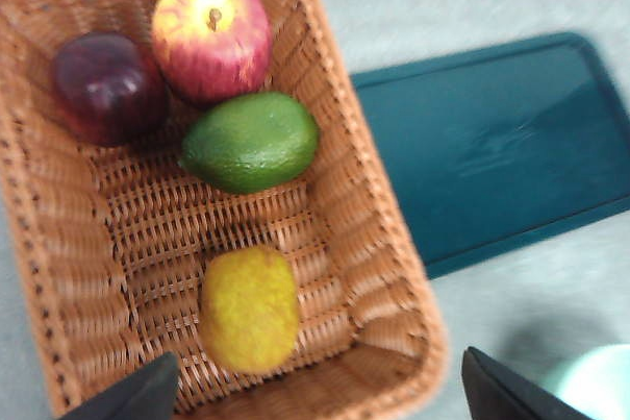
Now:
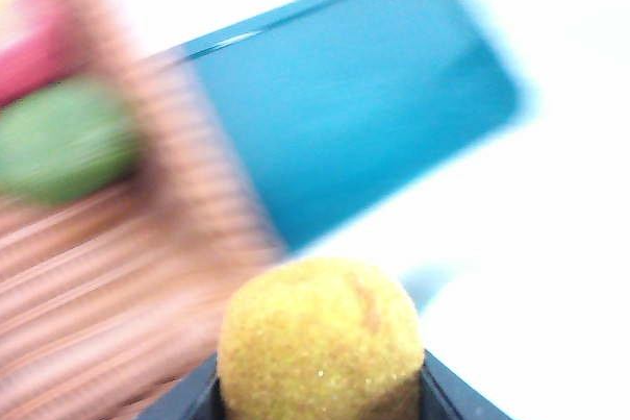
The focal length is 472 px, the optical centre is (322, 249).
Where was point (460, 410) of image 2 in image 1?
on the gripper
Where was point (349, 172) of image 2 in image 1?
[488, 215]
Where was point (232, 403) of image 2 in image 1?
moved
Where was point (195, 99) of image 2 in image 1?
[365, 121]
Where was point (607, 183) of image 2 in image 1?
out of view
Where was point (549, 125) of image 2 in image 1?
out of view
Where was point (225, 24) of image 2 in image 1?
[403, 61]
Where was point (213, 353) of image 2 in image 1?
moved
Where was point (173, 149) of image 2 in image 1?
[361, 162]
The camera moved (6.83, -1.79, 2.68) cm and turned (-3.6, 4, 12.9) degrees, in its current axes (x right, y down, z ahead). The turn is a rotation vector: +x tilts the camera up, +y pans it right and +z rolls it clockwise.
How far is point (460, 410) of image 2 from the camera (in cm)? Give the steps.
Same point in image 1: it moves with the camera, so can't triangulate
Depth ≈ 8.9 cm
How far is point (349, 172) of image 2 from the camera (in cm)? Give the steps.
Same point in image 1: (488, 215)
Lens distortion: small
Without the rotation = (488, 215) rotated by (3.6, -4, -12.9) degrees = (439, 154)
Shift in x = 439 - 349 = 90 px
Pixels from centre = 439 - 322 = 117 px
Depth = (focal length * move right - pixels from centre * move ahead) / shift = (472 * 6.83 - 117 * 2.68) / 90 = (3223.76 - 313.56) / 90 = 2910.2 / 90 = 32.3 cm
